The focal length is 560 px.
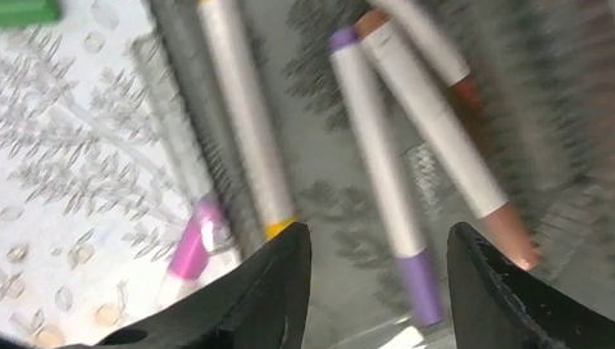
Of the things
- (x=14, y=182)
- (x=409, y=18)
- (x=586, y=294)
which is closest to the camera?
(x=586, y=294)

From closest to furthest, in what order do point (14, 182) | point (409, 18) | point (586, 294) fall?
point (586, 294) < point (409, 18) < point (14, 182)

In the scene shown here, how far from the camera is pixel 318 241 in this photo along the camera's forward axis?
9.28 inches

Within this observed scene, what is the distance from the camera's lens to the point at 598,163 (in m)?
0.120

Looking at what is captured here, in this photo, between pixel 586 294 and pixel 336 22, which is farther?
pixel 336 22

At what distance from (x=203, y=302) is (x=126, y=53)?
0.155 metres

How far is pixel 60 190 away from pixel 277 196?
0.083 meters

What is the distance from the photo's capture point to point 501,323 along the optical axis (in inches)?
3.07

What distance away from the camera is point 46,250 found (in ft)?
0.756

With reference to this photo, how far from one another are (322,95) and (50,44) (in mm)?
104

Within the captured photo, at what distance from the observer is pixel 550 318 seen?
0.079 metres

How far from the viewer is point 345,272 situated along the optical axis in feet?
0.781

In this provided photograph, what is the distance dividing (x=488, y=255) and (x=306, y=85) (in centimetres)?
13.5

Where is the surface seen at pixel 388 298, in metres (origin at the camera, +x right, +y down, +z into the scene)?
(0.036, 0.054, 0.241)

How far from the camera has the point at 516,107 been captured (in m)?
0.132

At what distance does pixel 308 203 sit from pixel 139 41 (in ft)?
0.300

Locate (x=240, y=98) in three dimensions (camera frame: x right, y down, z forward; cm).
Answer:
(-2.5, -2.9, 21.6)

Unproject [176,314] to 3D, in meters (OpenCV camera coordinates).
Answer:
(-0.020, 0.022, 0.089)

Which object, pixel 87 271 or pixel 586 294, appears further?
pixel 87 271

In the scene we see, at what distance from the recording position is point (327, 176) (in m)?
0.233

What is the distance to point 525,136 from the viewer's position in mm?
134

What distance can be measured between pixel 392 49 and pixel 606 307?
0.383 feet
